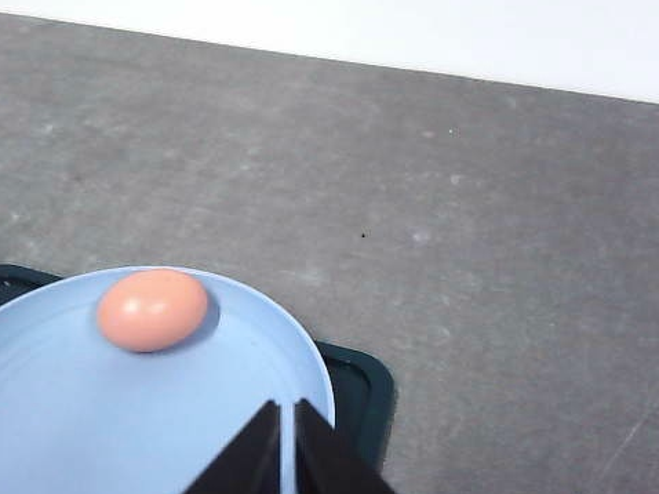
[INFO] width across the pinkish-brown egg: 5.6 cm
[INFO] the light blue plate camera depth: 30.2 cm
